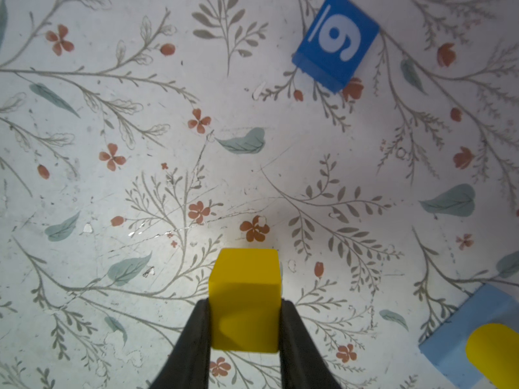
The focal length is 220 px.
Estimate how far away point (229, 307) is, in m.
0.086
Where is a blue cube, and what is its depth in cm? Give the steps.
Position in the image: (337, 41)
Endpoints: (309, 27), (361, 59)
Size in pixels = sqrt((361 - 309)^2 + (59 - 27)^2) = 61 px
Actual size ≈ 2.9 cm
Depth = focal length * actual size / size in pixels = 220 * 2.9 / 61 = 10.5 cm
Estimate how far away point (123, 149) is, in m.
0.126
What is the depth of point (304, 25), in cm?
11.7
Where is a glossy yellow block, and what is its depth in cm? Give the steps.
Position in the image: (244, 280)
Endpoints: (209, 300), (281, 300)
Size in pixels = 281 - 209 = 72 px
Actual size ≈ 2.8 cm
Depth = focal length * actual size / size in pixels = 220 * 2.8 / 72 = 8.6 cm
